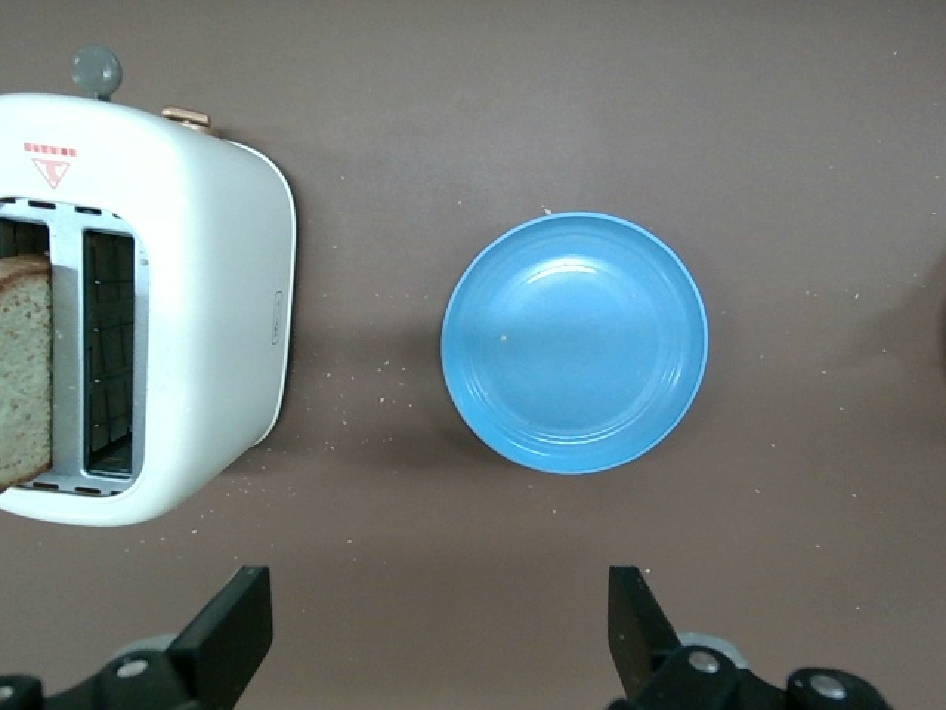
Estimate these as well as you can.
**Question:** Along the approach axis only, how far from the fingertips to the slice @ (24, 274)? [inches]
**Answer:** 4.4

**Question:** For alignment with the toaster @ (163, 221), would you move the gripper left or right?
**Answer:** left

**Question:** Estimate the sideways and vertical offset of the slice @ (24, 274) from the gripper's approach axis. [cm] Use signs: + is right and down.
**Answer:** [-20.4, -9.4]

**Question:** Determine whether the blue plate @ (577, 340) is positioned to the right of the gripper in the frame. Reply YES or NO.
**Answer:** YES

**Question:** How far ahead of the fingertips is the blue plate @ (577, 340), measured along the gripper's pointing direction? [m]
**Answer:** 0.286

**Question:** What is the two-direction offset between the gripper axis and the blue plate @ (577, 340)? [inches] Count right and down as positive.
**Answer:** [3.4, -2.1]

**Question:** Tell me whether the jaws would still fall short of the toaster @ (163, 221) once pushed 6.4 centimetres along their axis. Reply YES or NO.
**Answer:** YES

